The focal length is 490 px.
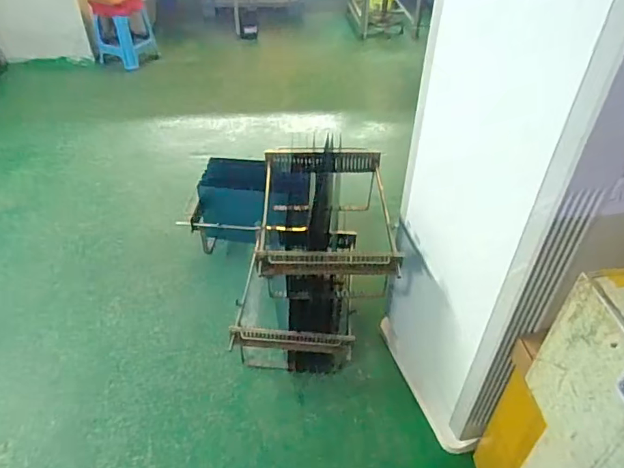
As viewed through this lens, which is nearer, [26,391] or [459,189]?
[459,189]

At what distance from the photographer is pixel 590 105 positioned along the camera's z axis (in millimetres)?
815

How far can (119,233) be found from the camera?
233.6cm

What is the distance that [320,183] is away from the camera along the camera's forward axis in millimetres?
1826

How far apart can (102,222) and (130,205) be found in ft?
0.519

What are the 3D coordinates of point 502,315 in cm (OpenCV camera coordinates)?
(46.0, 19.8, 116.2)

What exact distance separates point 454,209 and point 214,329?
3.464ft

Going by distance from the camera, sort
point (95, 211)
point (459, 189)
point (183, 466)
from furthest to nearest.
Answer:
point (95, 211) > point (183, 466) > point (459, 189)

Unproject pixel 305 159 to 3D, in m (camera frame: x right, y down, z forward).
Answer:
(-0.023, -0.269, 1.796)

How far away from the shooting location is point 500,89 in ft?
3.370

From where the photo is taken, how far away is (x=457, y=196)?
4.054 ft

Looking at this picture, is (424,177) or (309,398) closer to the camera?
(424,177)

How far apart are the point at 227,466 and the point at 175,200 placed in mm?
1394

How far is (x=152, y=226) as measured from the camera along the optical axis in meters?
2.337

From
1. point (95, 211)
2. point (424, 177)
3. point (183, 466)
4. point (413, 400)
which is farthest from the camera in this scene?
point (95, 211)

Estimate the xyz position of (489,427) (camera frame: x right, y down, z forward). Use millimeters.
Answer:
(502, 549, 1344)

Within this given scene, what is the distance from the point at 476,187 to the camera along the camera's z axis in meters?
1.159

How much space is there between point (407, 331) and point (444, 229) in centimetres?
52.7

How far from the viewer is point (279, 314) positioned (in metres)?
1.916

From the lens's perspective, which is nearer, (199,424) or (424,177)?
(424,177)

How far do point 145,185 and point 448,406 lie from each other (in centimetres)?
188.4

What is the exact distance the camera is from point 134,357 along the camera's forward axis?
179.8cm

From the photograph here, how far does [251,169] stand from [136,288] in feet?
2.318
